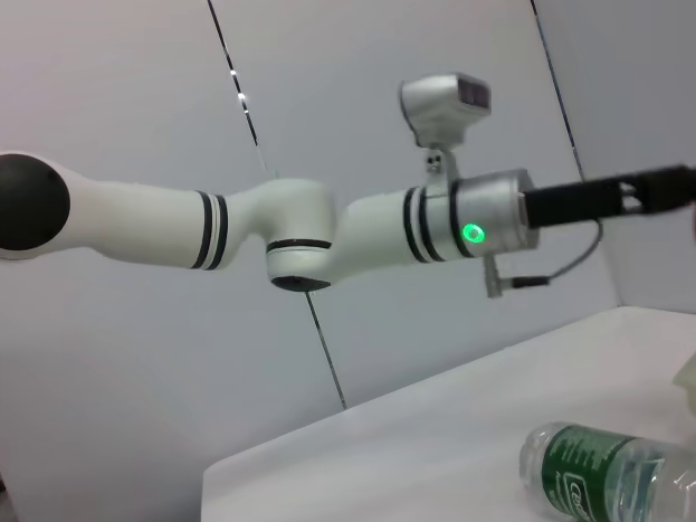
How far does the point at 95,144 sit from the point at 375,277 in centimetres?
38.3

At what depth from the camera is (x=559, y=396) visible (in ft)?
2.228

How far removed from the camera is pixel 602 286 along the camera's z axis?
3.041 feet

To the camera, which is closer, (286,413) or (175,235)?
(175,235)

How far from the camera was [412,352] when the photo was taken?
900 mm

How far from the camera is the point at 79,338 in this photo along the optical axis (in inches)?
32.42

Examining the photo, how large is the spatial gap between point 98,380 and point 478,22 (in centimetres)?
65.7

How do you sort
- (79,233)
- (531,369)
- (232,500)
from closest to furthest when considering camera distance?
1. (79,233)
2. (232,500)
3. (531,369)

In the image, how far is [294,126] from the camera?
2.821ft

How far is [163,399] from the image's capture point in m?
0.841

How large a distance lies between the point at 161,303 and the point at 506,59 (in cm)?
54.2

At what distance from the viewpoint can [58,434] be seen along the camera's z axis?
2.703ft

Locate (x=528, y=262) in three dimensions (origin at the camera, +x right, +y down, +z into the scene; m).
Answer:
(0.245, 0.002, 0.914)

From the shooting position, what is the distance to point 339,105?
2.839 feet

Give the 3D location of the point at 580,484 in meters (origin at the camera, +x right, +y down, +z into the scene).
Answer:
(0.143, 0.137, 0.417)

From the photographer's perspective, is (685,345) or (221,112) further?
(221,112)

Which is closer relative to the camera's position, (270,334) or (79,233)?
(79,233)

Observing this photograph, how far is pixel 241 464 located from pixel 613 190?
0.526 metres

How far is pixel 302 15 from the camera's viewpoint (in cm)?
85.4

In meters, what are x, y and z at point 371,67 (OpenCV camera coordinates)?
(0.030, -0.248, 0.868)

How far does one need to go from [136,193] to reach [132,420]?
16.88 inches

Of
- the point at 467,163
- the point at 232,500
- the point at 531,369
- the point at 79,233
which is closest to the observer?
the point at 79,233

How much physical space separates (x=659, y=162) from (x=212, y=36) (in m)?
0.549
